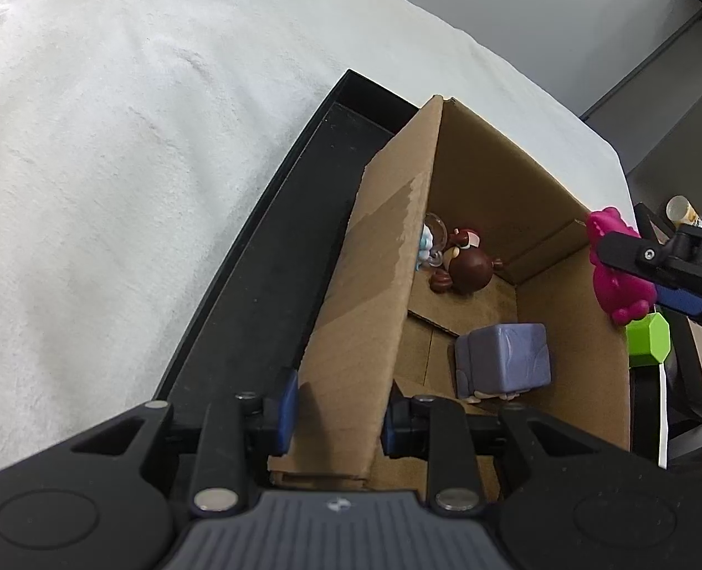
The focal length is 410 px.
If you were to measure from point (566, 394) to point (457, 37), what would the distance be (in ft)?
1.685

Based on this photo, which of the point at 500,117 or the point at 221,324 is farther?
the point at 500,117

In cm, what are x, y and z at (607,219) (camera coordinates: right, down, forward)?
(14.0, -3.5, 19.3)

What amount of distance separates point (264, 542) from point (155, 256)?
18.4 centimetres

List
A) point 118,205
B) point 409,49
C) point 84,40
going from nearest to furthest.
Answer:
point 118,205 < point 84,40 < point 409,49

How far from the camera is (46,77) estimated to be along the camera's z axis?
8.25 inches

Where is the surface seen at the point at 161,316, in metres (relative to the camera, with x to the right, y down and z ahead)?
(-0.095, 0.016, 0.192)

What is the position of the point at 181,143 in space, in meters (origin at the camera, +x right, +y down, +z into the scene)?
(-0.107, -0.090, 0.237)

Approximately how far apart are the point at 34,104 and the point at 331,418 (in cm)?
27.2

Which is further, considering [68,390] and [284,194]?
[284,194]

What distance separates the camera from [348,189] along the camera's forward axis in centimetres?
28.2

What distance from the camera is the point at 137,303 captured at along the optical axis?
18.8 cm

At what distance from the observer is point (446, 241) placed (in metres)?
0.264

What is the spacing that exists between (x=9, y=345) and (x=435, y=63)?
1.626 ft

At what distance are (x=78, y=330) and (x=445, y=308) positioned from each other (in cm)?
21.4

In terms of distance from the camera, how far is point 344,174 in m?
0.287

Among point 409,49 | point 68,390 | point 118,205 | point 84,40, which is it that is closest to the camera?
point 68,390

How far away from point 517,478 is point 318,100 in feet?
1.033

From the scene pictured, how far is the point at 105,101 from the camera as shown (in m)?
0.224

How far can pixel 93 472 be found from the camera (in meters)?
0.059

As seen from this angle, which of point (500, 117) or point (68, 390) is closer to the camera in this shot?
point (68, 390)

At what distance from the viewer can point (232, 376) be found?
19.5 cm

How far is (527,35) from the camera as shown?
125.1 cm
